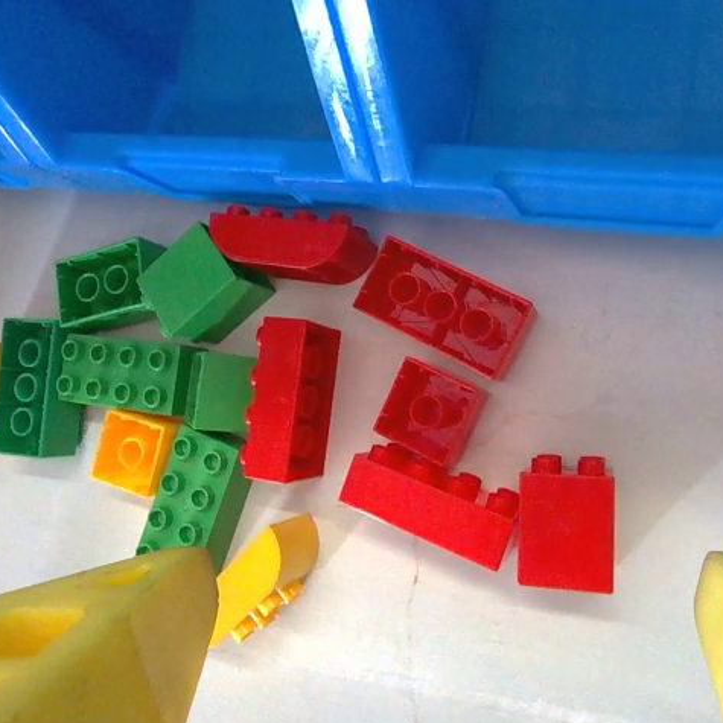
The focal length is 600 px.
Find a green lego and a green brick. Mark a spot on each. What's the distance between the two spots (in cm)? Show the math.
Green lego: pixel (203, 296), depth ≈ 24.4 cm
Green brick: pixel (34, 425), depth ≈ 27.3 cm
Gap across the image ≈ 10.7 cm
Depth gap = 27.3 - 24.4 = 2.9 cm
Total distance = sqrt(gap across the image^2 + depth gap^2) = sqrt(10.7^2 + 2.9^2) = 11.1 cm
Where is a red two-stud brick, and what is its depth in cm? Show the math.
Pixel: (565, 509)
Opposite edges: (566, 474), (566, 588)
Size in pixels = 588 - 474 = 114 px
True size ≈ 3.7 cm
Depth = focal length * true size / size in pixels = 600 * 3.7 / 114 = 19.5 cm
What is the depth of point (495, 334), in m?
0.222
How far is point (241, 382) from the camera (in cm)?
24.7
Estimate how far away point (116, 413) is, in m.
0.260
